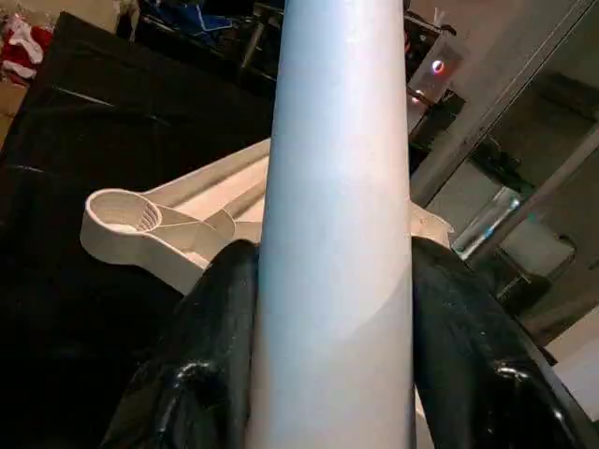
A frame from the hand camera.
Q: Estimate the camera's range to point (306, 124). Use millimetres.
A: about 95 mm
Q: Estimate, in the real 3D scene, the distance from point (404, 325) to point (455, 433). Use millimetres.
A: about 23 mm
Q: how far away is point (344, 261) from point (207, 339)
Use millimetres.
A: about 34 mm
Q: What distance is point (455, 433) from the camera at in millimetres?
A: about 70 mm
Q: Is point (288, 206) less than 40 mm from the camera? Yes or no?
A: no
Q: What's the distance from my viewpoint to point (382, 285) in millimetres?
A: about 83 mm
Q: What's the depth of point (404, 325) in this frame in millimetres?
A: about 85 mm
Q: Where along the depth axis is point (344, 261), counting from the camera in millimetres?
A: about 82 mm
